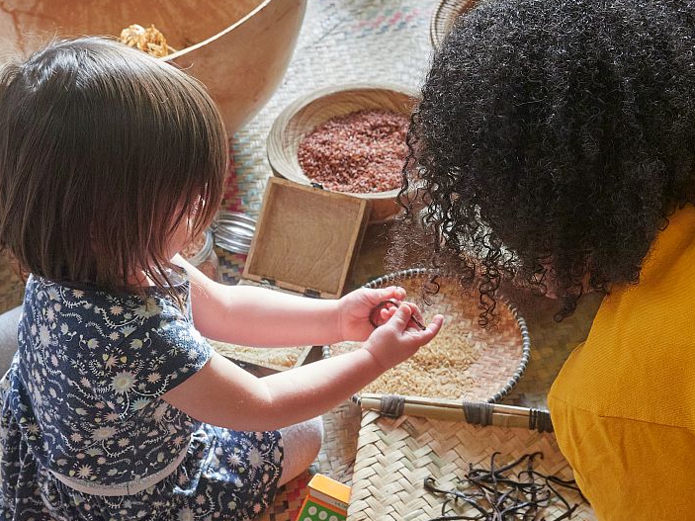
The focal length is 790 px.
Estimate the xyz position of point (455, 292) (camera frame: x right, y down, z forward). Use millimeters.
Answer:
(206, 61, 1506)

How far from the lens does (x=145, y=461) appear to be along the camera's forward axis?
1.12m

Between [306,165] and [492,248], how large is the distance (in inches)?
36.1

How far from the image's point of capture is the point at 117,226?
2.96 feet

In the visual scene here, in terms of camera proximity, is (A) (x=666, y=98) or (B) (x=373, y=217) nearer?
(A) (x=666, y=98)

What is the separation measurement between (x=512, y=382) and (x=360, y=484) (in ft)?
1.08

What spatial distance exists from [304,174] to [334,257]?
21cm

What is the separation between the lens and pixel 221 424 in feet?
3.42

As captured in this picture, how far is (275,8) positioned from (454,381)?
2.50 ft

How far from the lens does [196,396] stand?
101cm

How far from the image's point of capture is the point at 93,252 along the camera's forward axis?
36.6 inches

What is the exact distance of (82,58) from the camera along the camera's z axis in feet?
2.93

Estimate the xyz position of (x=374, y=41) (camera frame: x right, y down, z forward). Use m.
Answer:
(0.08, -0.62, 2.24)

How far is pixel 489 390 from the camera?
1.34 meters

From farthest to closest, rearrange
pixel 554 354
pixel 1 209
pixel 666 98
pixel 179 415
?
pixel 554 354 → pixel 179 415 → pixel 1 209 → pixel 666 98

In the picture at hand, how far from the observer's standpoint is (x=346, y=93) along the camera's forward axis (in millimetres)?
1817

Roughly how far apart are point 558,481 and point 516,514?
0.26 ft

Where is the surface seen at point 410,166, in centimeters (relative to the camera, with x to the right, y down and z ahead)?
(7, -11, 89)

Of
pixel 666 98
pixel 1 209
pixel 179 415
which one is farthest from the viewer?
pixel 179 415

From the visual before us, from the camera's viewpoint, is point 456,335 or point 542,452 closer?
point 542,452

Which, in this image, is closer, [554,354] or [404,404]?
[404,404]

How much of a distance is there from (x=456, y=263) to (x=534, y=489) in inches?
16.2

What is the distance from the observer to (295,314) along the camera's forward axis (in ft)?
4.20
